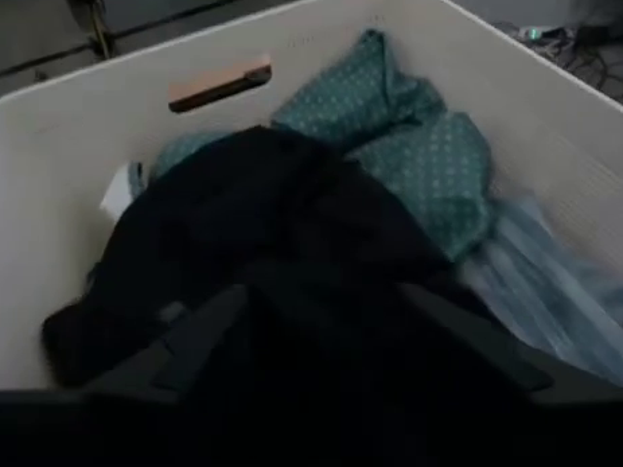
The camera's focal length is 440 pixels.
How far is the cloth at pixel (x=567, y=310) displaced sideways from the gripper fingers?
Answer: 4.7 inches right.
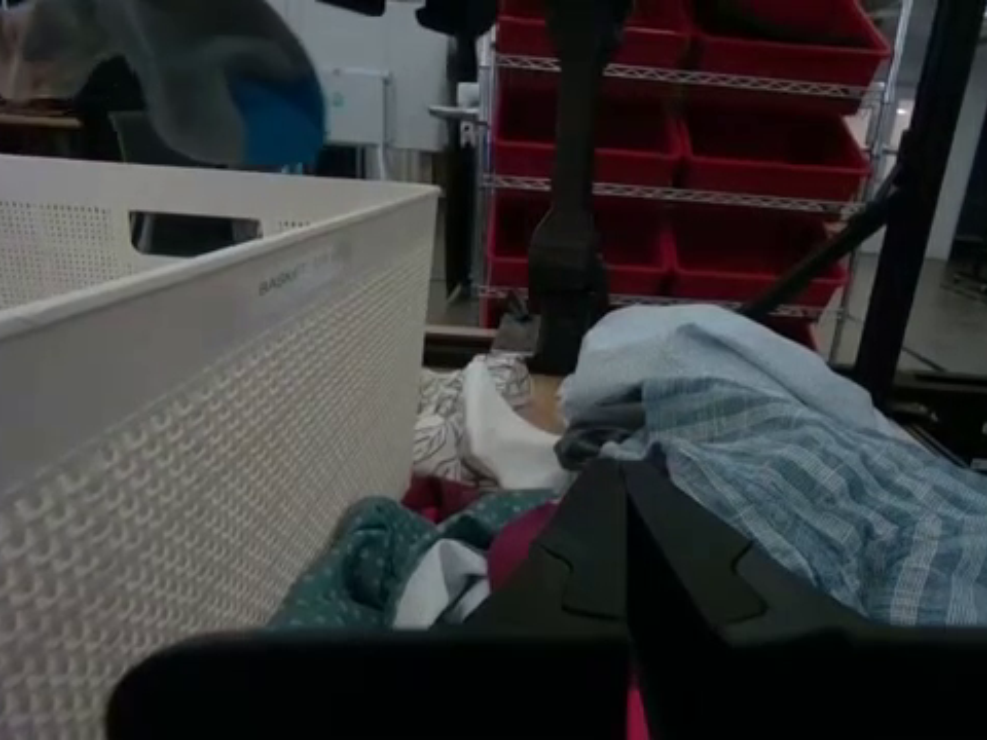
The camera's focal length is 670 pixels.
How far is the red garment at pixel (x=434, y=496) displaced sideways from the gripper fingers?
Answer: 3.5 inches left.
